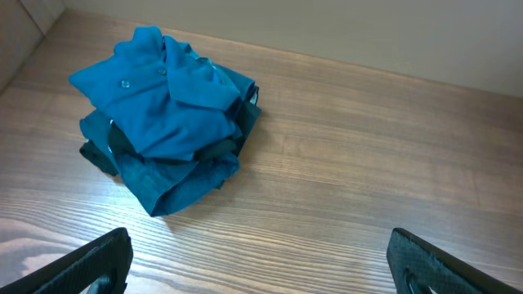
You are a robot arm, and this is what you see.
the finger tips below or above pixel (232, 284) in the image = above
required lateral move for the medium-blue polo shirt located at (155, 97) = left
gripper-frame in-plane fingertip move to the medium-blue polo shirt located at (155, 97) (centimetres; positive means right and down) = -16, 3
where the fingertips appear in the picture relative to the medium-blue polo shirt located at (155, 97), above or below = below
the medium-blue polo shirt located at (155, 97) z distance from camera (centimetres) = 39
